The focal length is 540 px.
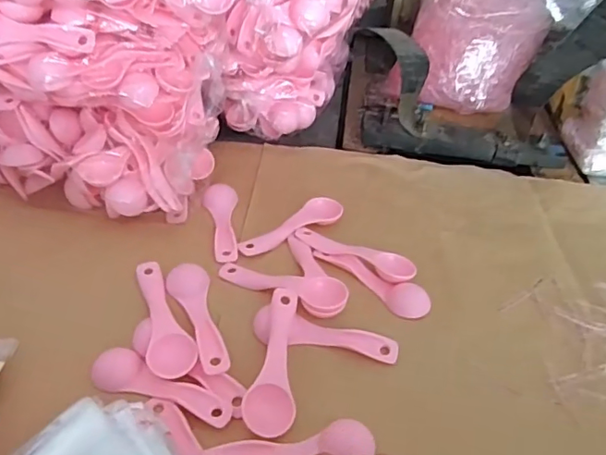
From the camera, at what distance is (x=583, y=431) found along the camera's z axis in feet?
1.221

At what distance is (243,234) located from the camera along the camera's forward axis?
0.503 meters

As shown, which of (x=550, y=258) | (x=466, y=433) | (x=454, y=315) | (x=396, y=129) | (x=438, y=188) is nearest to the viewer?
(x=466, y=433)

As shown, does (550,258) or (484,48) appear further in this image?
(484,48)

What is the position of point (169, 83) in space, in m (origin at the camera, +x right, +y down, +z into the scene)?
(-0.120, -0.129, 0.481)

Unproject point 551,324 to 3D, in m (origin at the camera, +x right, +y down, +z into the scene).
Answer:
(0.202, 0.078, 0.441)

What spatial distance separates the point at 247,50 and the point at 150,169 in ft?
0.513

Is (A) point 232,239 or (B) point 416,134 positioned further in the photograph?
(B) point 416,134

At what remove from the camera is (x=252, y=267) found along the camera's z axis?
1.525 ft

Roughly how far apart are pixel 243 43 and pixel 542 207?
34.7 cm

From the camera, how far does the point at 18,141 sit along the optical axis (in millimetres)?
484

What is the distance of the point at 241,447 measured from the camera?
351mm

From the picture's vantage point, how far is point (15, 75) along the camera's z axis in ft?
1.483

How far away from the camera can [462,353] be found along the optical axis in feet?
1.376

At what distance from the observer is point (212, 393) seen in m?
0.378

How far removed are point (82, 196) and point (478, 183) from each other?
1.338 feet

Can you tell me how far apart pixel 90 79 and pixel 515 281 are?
408mm

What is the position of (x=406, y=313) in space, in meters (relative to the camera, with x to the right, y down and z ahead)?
(0.084, 0.070, 0.444)

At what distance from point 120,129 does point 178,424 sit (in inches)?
10.39

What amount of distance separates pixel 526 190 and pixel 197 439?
16.76 inches

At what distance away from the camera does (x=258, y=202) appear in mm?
546

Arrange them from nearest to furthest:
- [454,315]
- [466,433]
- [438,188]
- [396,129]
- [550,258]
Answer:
[466,433] → [454,315] → [550,258] → [438,188] → [396,129]

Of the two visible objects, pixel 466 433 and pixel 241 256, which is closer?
pixel 466 433
